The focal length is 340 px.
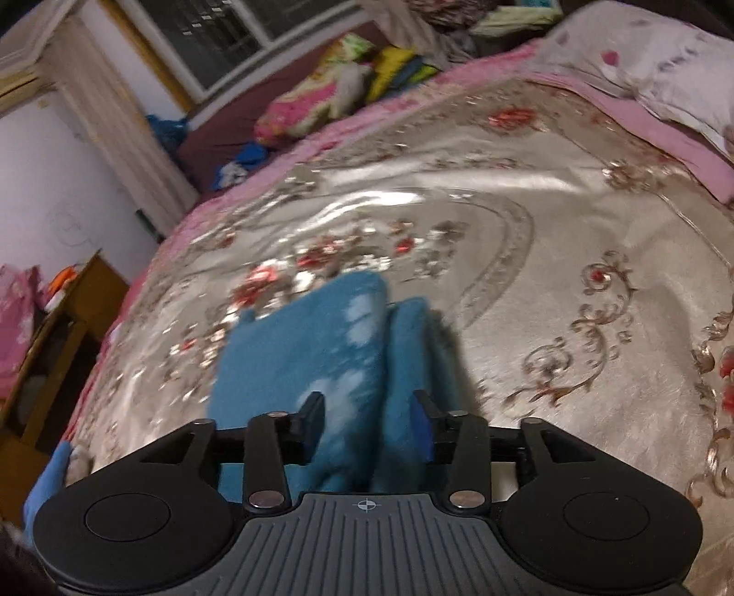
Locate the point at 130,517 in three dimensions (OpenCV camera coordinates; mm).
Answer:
(-43, 36, 43)

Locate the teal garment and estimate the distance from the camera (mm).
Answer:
(312,362), 229 mm

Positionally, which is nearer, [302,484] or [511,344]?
[302,484]

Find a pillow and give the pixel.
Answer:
(642, 82)

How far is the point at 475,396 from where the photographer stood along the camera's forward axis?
0.244m

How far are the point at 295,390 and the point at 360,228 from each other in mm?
342

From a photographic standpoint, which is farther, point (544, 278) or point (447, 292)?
point (447, 292)

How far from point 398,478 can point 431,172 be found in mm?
471

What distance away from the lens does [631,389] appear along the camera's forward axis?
0.185m

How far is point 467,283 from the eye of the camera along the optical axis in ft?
1.073

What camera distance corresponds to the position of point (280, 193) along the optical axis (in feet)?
2.570

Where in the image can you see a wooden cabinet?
[54, 348]

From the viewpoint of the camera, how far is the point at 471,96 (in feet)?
2.151

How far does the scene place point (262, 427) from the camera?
0.085 metres

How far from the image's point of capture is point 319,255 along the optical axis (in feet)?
1.665

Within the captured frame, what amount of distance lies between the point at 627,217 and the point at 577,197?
2.93 inches

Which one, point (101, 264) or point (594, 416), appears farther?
point (101, 264)

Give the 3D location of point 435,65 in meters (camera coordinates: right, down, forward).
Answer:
(0.340, -1.276, 1.370)

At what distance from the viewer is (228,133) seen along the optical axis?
6.138ft

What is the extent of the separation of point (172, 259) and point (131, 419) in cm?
72.7
